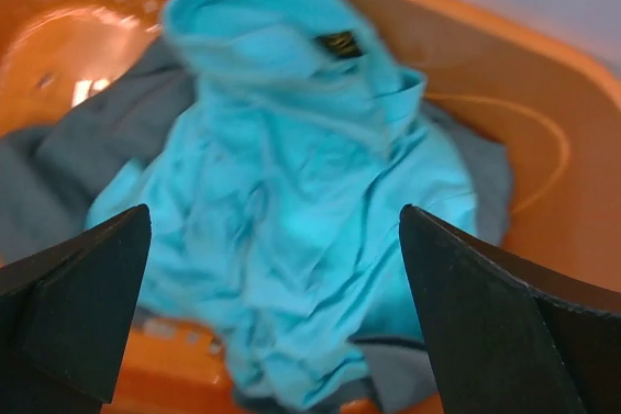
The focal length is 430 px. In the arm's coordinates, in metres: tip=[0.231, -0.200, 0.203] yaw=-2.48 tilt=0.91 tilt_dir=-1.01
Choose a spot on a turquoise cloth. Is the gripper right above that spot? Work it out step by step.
Turquoise cloth: pixel (277, 187)
Spot straight below the gripper: (253, 200)
Error right in the image ≈ 0.014 m
Error up in the image ≈ 0.008 m
Image right, in the arm's axes = (cos(yaw), sin(yaw)) = (cos(-2.48), sin(-2.48)) = (-0.789, -0.614)
Image up, in the arm's axes = (-sin(yaw), cos(yaw)) = (0.614, -0.789)
Move = error right × image right + error up × image up = 0.014 × (-0.789, -0.614) + 0.008 × (0.614, -0.789) = (-0.006, -0.015) m
Goal = tip + move = (0.231, -0.200) + (-0.006, -0.015) = (0.225, -0.215) m
Distance to move = √((-0.006)² + (-0.015)²) = 0.016 m
Lined up (within 0.02 m)? 0.016 < 0.02, so yes
